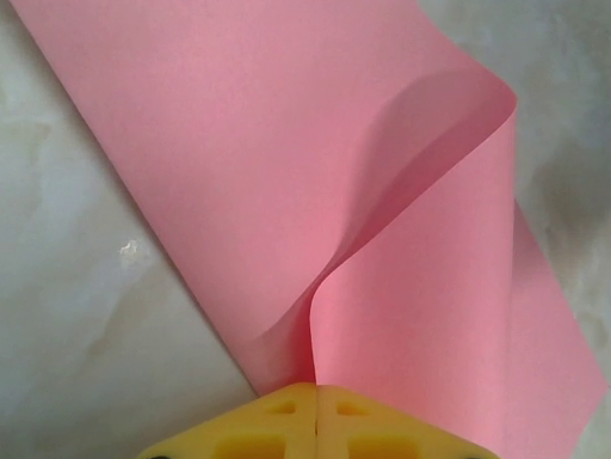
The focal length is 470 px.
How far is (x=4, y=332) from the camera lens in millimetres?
72

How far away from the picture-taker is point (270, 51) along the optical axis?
102 mm

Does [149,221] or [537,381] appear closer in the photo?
[149,221]

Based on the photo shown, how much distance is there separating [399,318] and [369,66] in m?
0.06

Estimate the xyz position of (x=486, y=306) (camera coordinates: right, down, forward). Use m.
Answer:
(0.048, 0.020, 0.122)

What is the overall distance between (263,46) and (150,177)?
0.127 ft

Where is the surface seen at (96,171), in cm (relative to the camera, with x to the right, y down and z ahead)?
(-3.6, -1.0, 8.2)

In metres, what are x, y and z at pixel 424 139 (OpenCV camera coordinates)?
(0.031, -0.024, 0.122)

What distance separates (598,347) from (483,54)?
0.10 meters

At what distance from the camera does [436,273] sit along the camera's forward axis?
116 mm

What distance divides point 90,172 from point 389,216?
66 millimetres

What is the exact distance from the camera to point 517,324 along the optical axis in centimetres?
13.1

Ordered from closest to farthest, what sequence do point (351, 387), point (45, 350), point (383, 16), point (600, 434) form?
point (45, 350) → point (351, 387) → point (383, 16) → point (600, 434)

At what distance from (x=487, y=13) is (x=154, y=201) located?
0.12m

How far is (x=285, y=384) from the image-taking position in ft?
0.31

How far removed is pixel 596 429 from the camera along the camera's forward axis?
143mm

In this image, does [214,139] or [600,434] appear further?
[600,434]

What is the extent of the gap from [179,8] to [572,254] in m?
0.13

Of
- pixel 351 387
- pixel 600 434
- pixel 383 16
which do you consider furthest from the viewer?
pixel 600 434

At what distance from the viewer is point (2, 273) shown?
7.3 cm

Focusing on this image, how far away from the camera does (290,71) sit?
10.4cm

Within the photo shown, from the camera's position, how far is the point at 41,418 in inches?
2.88
